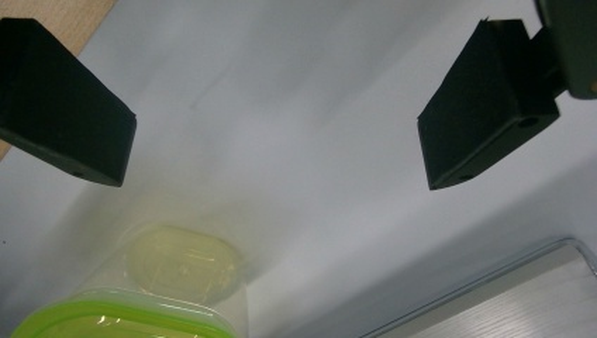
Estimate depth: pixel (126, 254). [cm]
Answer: 18.2 centimeters
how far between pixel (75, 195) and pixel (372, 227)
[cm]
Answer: 16.0 centimeters
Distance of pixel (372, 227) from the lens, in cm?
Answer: 17.1 centimeters
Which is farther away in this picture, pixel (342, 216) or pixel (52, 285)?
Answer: pixel (52, 285)
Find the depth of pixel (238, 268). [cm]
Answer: 18.9 centimeters
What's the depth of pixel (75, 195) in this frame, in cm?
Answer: 15.9 centimeters
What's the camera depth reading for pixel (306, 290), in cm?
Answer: 20.0 centimeters
